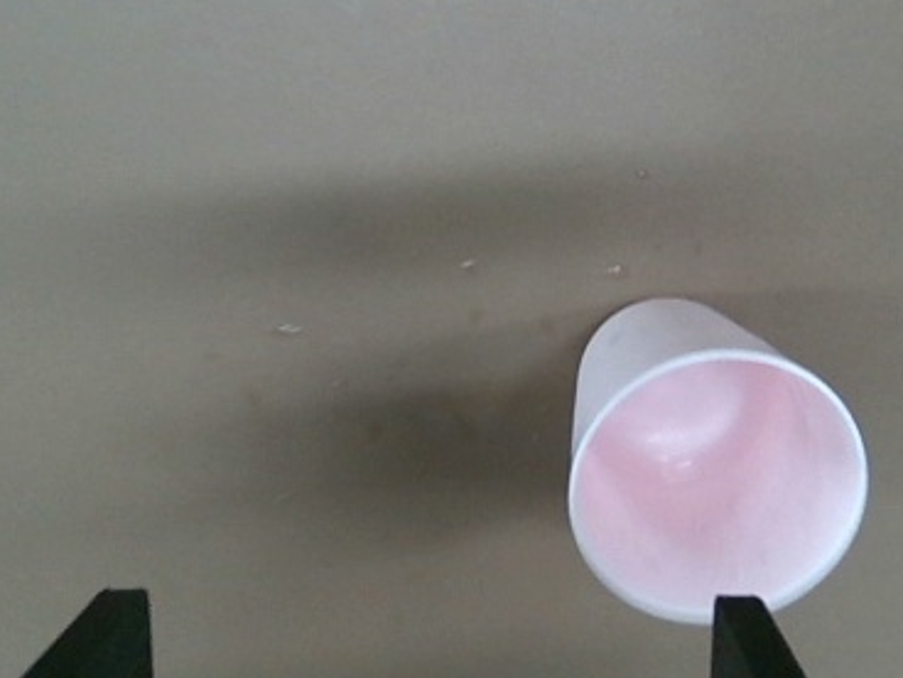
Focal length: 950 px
Give me the side offset to the pink cup seen at <720, 477>, measured from the fingertips.
Answer:
Right 83 millimetres
How far forward must the end effector still travel before its fingertips draw even with the pink cup seen at <720, 477>?
Answer:
About 142 millimetres
